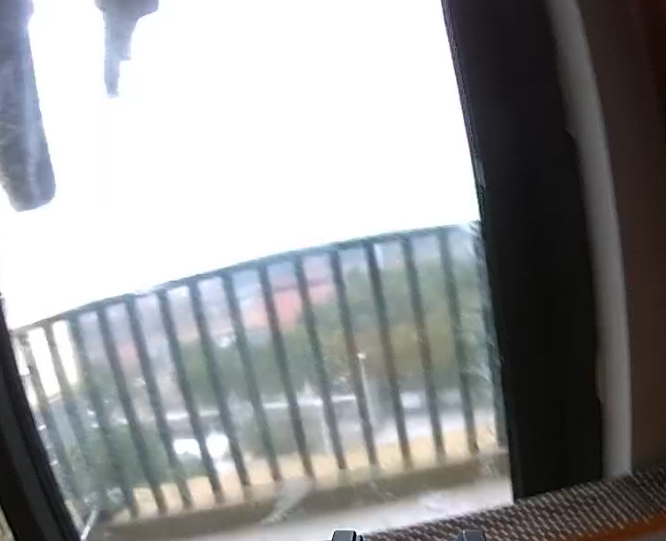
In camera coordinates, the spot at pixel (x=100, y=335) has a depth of 75.0cm.
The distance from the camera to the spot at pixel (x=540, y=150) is 62.9cm.
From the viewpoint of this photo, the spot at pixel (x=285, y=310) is 75.1cm away.
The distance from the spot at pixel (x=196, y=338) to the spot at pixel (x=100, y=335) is 14.7cm.
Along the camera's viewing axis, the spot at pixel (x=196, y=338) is 75.6cm out.
